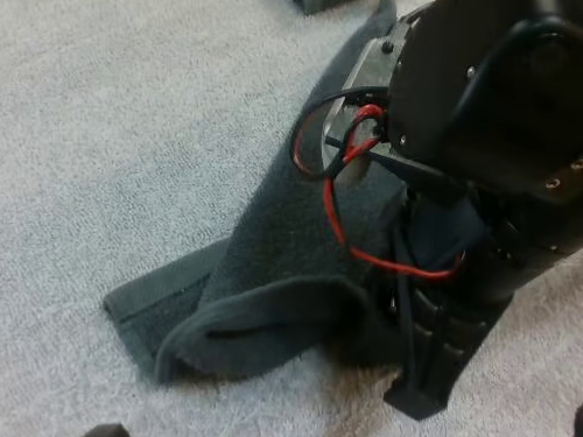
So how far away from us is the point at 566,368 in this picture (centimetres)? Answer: 38.6 cm
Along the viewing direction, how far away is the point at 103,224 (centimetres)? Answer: 38.8 cm
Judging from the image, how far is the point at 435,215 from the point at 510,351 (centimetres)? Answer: 14.9 cm
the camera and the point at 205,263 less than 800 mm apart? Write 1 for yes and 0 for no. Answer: 1
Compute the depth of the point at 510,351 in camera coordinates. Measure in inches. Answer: 15.2 in
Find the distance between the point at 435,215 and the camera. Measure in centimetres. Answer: 27.4 cm
